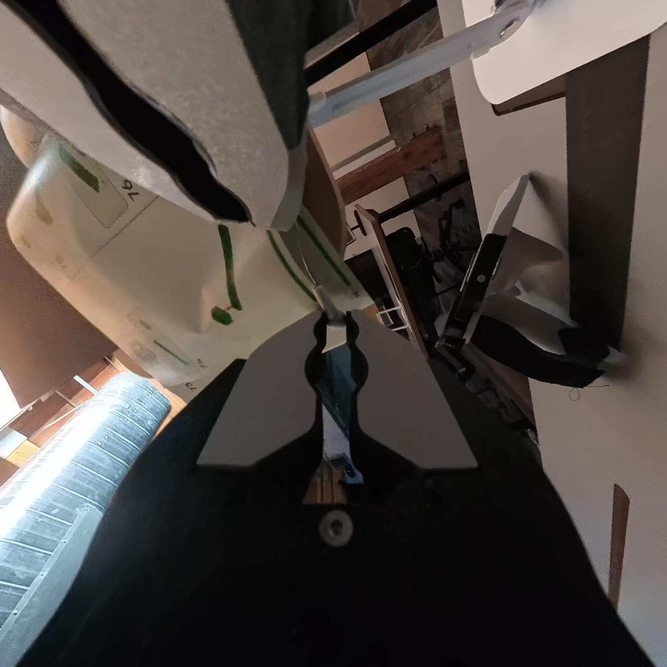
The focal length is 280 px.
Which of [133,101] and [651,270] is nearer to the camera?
[133,101]

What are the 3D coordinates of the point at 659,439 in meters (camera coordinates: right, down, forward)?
(0.244, 0.079, 0.209)

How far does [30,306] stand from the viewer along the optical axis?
0.267 meters

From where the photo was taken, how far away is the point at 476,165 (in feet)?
0.953

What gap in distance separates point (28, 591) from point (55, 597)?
109 mm

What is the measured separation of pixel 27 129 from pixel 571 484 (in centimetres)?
77.8

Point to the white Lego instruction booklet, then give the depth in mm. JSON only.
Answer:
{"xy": [144, 288], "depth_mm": 168}

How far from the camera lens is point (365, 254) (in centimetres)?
254.5

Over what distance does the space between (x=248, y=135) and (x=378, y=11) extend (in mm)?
3164

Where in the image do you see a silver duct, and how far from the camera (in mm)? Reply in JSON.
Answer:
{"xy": [72, 451], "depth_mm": 1462}

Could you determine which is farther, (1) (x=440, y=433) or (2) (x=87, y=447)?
(2) (x=87, y=447)

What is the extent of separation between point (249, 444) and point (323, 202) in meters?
0.115

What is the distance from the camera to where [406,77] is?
0.153 meters

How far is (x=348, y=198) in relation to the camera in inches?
82.57

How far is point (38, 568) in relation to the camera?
45.96 inches

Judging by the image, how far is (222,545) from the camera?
47 mm

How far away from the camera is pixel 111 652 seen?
0.122 feet

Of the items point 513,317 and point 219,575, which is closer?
point 219,575

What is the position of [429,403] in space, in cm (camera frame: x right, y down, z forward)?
(2.7, 2.0, 7.9)
